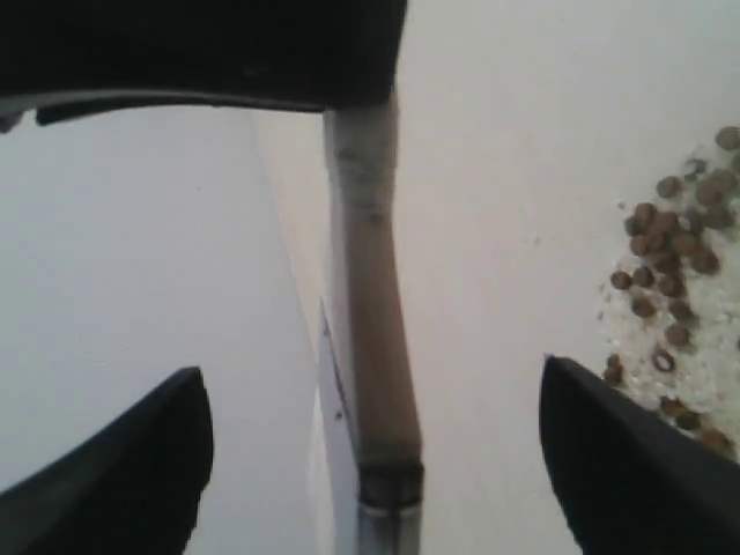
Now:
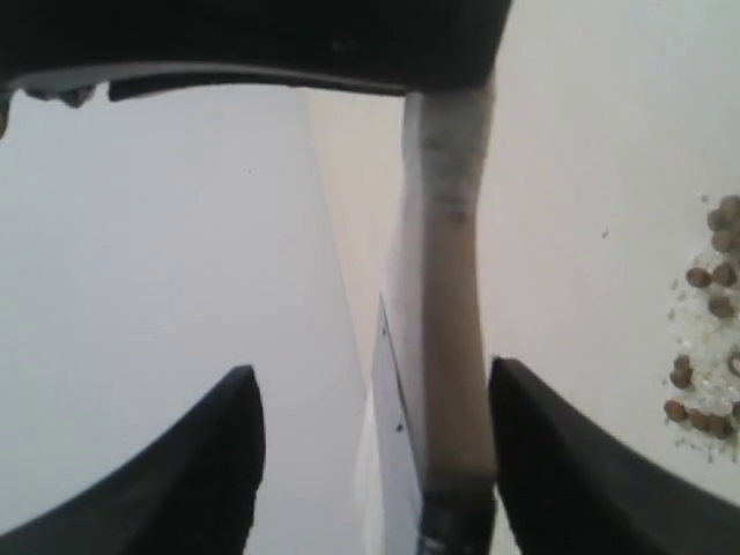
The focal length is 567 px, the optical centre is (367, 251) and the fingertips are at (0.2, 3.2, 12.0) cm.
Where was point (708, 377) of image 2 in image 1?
[636, 374]
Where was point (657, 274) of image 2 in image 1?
[584, 277]
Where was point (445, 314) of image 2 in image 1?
[368, 304]
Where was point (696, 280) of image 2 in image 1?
[620, 283]
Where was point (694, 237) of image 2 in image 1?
[614, 243]
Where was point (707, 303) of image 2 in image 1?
[630, 304]
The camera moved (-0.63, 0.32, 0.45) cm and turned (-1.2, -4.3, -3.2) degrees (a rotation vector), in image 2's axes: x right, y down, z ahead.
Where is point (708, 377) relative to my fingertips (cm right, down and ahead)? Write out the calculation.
In image 1: (636, 374)
Lens distortion: small, but there's too little parallax to triangulate reliably
Depth by eye ≈ 20.2 cm
Right of the camera ≈ 12.0 cm
Down from the camera ≈ 4.4 cm
From the fingertips = (right, down, depth) - fingertips = (12.0, 4.4, 20.2) - (0.2, 3.2, 12.0) = (11.8, 1.2, 8.2) cm
Would closing now pinch that exact spot? no
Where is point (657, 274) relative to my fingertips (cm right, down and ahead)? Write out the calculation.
In image 1: (584, 277)
Lens distortion: small, but there's too little parallax to triangulate reliably
Depth by eye ≈ 22.3 cm
Right of the camera ≈ 11.2 cm
Down from the camera ≈ 0.9 cm
From the fingertips = (right, down, depth) - fingertips = (11.2, 0.9, 22.3) - (0.2, 3.2, 12.0) = (11.0, -2.3, 10.3) cm
Would closing now pinch that exact spot? no
